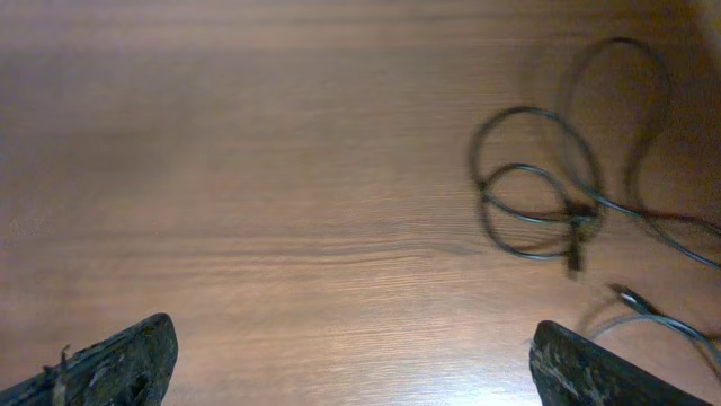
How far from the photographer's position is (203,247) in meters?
0.378

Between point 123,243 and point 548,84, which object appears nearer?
point 123,243

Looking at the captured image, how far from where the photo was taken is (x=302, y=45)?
1.513ft

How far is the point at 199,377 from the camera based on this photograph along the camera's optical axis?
0.344 meters

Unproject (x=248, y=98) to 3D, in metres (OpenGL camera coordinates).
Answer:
(-0.129, 0.123, -0.432)

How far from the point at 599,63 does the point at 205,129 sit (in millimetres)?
528

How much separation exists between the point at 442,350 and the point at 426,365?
0.074 ft

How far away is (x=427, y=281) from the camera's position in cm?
39.2

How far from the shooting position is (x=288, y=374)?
0.352m

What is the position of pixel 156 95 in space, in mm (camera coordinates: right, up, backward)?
(-234, 124, -422)

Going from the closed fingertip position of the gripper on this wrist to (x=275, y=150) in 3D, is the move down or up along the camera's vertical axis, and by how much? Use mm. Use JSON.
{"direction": "up", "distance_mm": 94}

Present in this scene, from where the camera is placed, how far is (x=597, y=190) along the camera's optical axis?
17.49 inches

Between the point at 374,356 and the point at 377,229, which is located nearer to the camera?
the point at 374,356

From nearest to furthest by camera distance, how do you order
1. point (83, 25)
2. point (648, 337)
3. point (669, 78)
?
point (648, 337) < point (83, 25) < point (669, 78)

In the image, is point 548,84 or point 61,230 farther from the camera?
point 548,84

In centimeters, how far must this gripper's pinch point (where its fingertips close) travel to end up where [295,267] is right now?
29.6

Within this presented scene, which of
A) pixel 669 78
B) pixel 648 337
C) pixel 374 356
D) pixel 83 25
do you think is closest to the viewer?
pixel 374 356

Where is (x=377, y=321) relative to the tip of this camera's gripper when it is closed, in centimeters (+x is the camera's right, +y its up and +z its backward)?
(2.1, -8.7, -28.0)

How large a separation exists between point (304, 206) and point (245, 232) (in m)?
0.069

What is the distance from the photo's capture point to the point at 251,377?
13.72 inches

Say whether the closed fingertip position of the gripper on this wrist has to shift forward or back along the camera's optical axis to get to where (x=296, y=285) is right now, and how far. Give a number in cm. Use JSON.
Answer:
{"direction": "forward", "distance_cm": 28.2}

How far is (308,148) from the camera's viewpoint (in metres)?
0.422

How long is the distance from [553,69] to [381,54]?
23.6 cm

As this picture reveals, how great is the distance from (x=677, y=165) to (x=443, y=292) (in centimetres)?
36.0

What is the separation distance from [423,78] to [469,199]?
16.6 cm

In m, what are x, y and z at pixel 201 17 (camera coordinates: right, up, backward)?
(-0.197, 0.233, -0.457)

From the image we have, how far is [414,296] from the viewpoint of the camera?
386 mm
